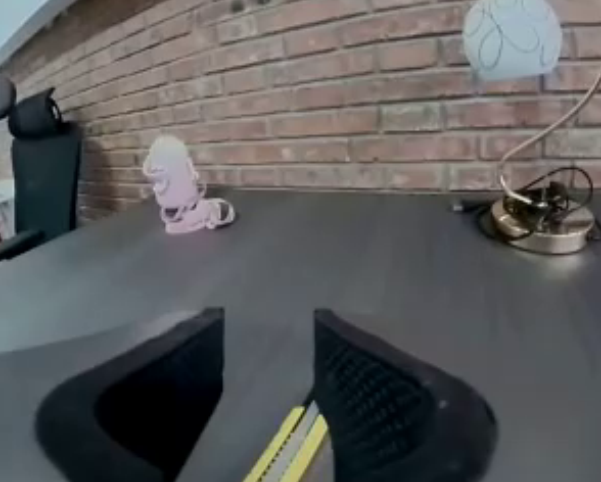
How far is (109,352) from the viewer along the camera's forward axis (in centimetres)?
29.0

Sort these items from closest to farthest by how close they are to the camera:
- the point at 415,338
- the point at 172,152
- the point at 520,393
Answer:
the point at 520,393
the point at 415,338
the point at 172,152

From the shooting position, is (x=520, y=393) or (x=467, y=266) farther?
(x=467, y=266)

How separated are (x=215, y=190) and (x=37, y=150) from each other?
0.786 meters

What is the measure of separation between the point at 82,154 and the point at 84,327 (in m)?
0.993

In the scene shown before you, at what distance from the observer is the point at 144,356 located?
2.92 inches

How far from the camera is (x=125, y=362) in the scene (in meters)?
0.070

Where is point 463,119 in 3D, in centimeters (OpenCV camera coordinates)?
(30.0, -20.5, 50.1)

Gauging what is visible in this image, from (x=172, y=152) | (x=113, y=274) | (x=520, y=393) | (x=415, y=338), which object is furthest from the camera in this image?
(x=172, y=152)

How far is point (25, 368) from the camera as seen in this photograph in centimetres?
25.6

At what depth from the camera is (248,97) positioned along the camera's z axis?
63.6 cm

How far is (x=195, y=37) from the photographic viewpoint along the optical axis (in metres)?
0.610

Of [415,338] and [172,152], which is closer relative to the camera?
[415,338]

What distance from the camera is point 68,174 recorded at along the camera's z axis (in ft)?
2.764

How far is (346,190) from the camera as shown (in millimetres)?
653

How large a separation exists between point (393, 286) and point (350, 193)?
1.055 feet

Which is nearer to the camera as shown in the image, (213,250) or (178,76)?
(213,250)

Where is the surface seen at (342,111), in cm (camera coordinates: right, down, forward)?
(8.8, -25.3, 57.5)

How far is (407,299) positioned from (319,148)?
0.398 metres

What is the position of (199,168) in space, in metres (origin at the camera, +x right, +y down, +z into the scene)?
(-0.273, -0.188, 0.786)

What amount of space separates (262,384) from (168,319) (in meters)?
0.143

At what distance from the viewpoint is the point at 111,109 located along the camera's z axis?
832 mm

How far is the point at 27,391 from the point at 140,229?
39.5 centimetres
